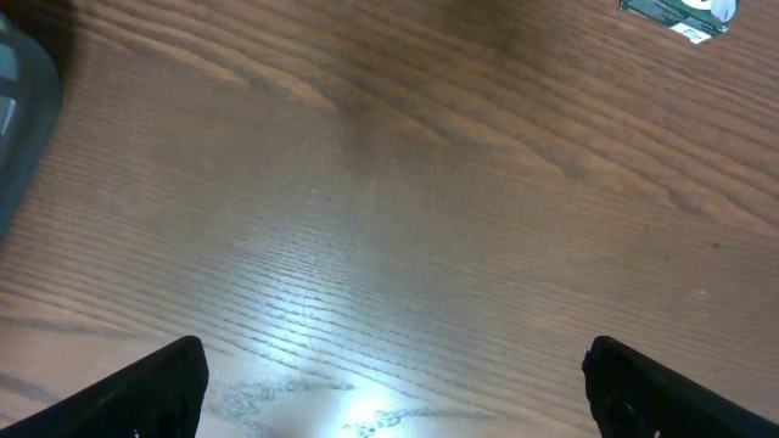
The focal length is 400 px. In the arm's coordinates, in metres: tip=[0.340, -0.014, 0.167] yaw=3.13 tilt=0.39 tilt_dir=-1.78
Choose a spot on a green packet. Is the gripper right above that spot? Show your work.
Green packet: at (699, 18)
Going straight down, the gripper lands at: (369, 251)
Gap right in the picture: about 0.206 m
Gap up in the picture: about 0.153 m
Picture right, in the arm's axes = (cos(yaw), sin(yaw)) = (cos(3.13), sin(3.13)) = (-1.000, 0.012)
Picture up, in the arm's axes = (-sin(yaw), cos(yaw)) = (-0.012, -1.000)
Move = gap right * picture right + gap up * picture up = 0.206 * (-1.000, 0.012) + 0.153 * (-0.012, -1.000) = (-0.208, -0.151) m
New position = tip + move = (0.340, -0.014) + (-0.208, -0.151) = (0.132, -0.165) m
Length of the move = sqrt((-0.208)^2 + (-0.151)^2) = 0.257 m
Lined up (within 0.02 m)? 0.257 >= 0.02, so no
